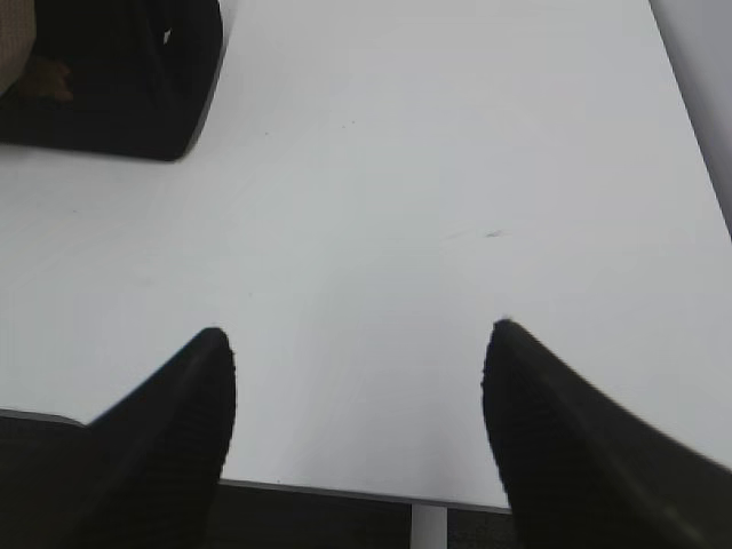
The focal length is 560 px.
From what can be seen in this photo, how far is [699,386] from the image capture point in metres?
0.350

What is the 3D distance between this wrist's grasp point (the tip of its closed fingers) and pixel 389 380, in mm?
221

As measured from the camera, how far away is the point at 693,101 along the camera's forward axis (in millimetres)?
517

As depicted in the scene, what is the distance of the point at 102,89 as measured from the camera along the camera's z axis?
368 mm

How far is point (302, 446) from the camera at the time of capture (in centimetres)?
31.1

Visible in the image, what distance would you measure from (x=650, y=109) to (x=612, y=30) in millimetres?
109

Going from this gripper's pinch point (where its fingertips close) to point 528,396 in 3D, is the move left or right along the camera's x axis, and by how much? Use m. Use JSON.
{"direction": "right", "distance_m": 0.028}

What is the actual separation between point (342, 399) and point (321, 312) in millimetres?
58

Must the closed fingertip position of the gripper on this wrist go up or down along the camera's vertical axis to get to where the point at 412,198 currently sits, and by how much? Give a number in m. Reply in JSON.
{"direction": "up", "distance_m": 0.066}

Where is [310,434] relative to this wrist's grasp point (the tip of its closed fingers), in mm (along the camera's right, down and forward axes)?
(-31, 75, 194)

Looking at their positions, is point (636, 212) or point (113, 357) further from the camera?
point (636, 212)

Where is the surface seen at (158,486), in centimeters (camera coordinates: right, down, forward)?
(-2.9, 3.3, 7.9)

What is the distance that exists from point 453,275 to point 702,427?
17.2 centimetres

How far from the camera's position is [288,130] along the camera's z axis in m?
0.443

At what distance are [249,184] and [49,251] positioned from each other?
136mm

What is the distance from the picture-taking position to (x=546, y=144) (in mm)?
456

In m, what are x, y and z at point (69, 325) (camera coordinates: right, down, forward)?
(-0.180, 0.043, 0.340)

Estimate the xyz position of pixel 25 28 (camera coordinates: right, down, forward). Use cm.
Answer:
(-20.0, -13.2, 32.9)

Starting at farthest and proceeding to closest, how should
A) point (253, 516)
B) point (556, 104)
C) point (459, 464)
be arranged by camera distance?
point (253, 516) > point (556, 104) > point (459, 464)

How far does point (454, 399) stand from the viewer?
0.333 metres

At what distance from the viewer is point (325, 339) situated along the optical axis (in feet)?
1.140

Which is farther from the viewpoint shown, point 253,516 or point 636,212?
point 253,516

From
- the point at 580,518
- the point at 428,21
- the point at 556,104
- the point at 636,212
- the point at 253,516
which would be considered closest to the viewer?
the point at 580,518

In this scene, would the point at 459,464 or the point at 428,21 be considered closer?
the point at 459,464

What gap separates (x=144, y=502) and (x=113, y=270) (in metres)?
0.320

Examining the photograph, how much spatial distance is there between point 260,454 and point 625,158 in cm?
35.5

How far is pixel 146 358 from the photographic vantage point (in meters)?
0.332
